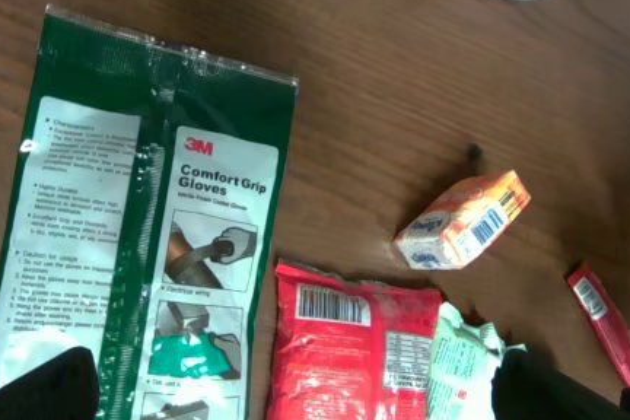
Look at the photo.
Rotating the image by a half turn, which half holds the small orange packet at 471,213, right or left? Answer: left
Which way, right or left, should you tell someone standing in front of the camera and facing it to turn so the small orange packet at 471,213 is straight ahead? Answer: left
